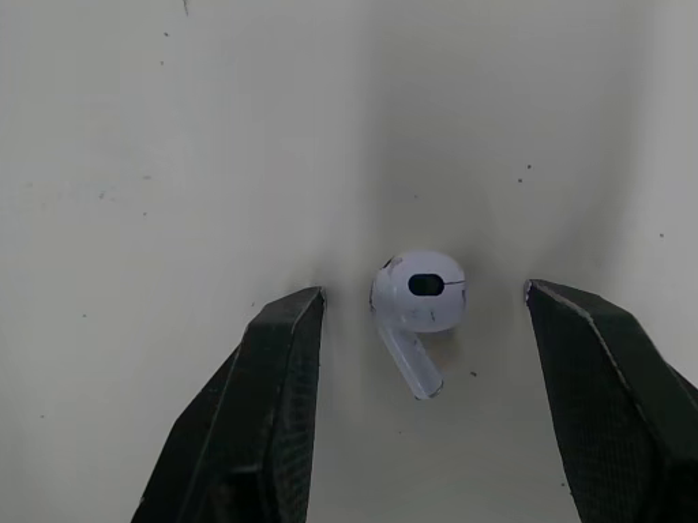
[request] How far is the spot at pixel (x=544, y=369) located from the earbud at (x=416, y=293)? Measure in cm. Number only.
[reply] 2.8
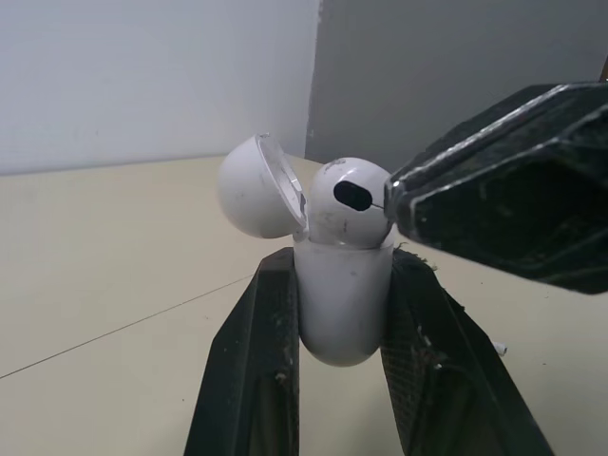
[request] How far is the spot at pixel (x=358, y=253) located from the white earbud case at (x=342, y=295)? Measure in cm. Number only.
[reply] 0.9
